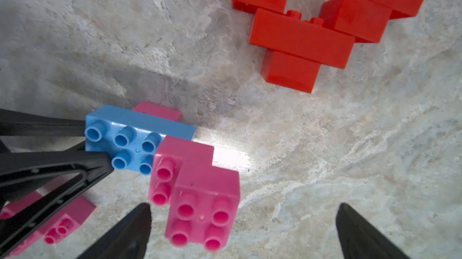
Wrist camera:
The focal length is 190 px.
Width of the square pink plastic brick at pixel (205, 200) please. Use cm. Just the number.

3.1

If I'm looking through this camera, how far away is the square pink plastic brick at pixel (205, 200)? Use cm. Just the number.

8.9

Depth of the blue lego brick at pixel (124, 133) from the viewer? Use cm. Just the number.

11.5

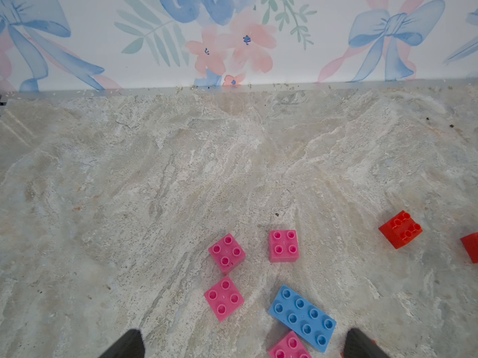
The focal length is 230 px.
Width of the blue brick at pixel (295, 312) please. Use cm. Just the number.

3.2

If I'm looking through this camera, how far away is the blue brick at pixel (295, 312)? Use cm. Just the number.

23.7

